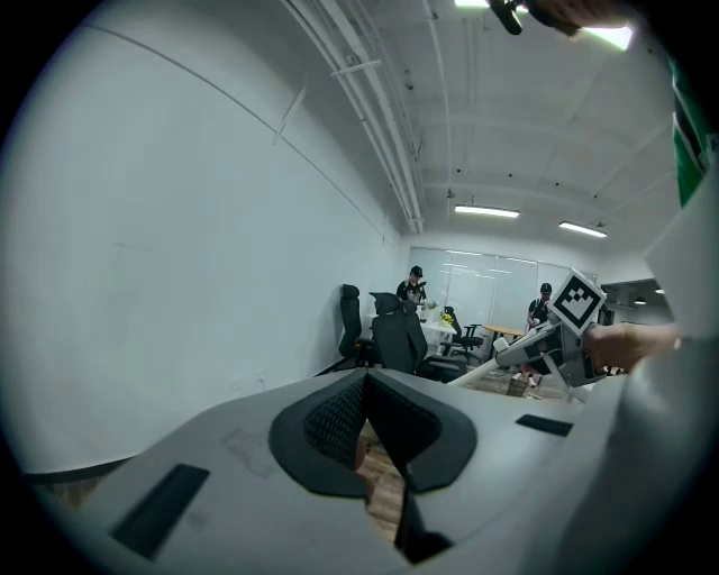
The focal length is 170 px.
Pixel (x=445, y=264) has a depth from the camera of 3.680 m.
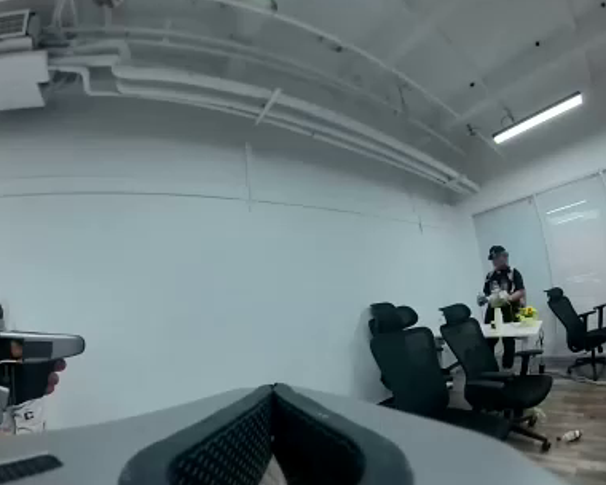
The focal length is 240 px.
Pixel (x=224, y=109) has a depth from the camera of 1.682 m.
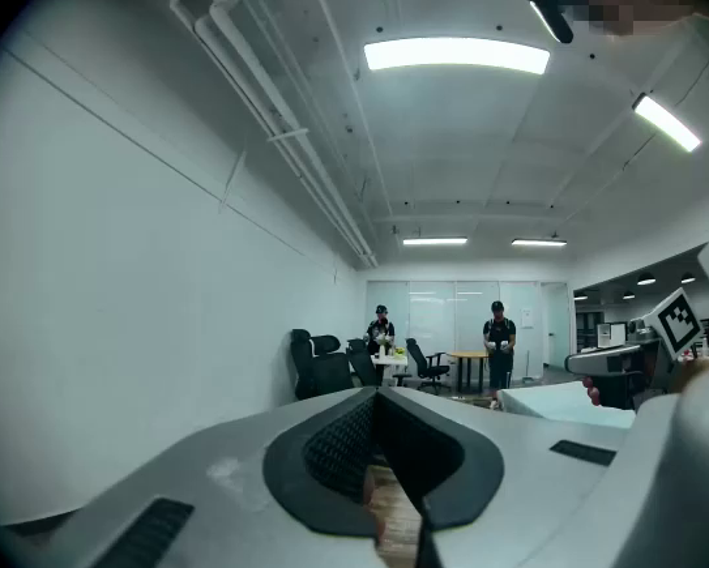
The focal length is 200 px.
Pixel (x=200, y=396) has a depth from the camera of 1.134 m.
